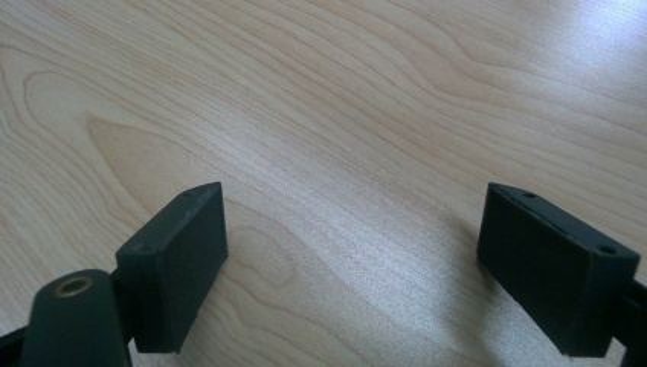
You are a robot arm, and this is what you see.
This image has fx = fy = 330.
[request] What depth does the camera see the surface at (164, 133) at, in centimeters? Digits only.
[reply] 12.5
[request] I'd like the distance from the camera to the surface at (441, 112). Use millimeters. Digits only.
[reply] 129
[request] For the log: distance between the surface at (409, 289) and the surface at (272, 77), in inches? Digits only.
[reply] 3.9
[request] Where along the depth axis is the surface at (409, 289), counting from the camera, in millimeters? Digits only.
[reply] 97
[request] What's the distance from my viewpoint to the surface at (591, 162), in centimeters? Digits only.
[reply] 11.8
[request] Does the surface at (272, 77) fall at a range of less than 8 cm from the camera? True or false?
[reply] false
